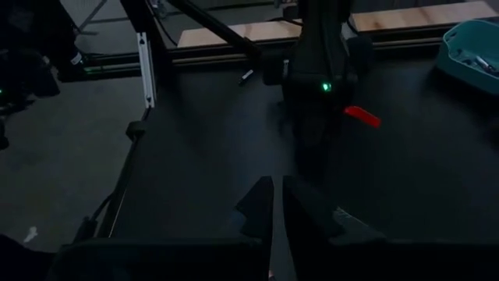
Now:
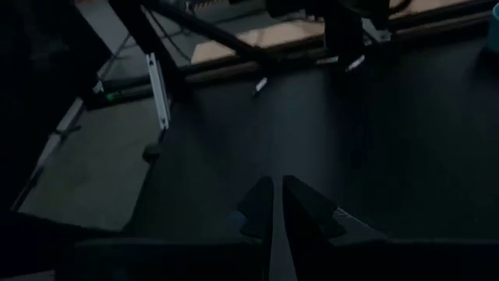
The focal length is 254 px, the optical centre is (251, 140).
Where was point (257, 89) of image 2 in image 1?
[243, 79]
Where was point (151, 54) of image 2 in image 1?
[143, 33]
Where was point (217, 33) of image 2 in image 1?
[211, 20]
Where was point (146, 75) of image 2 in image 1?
[133, 53]
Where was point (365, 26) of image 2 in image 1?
[343, 34]
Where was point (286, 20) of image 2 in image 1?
[272, 20]
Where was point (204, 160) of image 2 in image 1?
[190, 140]
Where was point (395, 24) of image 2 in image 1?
[368, 37]
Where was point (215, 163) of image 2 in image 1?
[201, 143]
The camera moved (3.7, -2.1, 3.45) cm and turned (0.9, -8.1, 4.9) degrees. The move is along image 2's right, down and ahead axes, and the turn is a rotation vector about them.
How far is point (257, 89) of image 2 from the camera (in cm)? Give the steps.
Same point in image 1: (243, 79)
Lens distortion: small
With the camera's turn undone = (243, 79) rotated by (-0.9, 8.1, -4.9) degrees = (274, 82)
Disparity in x = 274 - 257 = 17 px
Pixels from centre = 274 - 251 = 23 px
Depth = (focal length * move right - pixels from centre * move ahead) / disparity = (254 * 3.7 - 23 * 3.45) / 17 = (939.8 - 79.35) / 17 = 860.45 / 17 = 50.6 cm
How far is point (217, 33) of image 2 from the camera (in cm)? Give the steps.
Same point in image 1: (211, 20)
Lens distortion: small
With the camera's turn undone = (211, 20) rotated by (-0.9, 8.1, -4.9) degrees = (238, 29)
Disparity in x = 238 - 217 = 21 px
Pixels from centre = 238 - 251 = -13 px
Depth = (focal length * move right - pixels from centre * move ahead) / disparity = (254 * 3.7 - (-13) * 3.45) / 21 = (939.8 - (-44.85)) / 21 = 984.65 / 21 = 46.9 cm
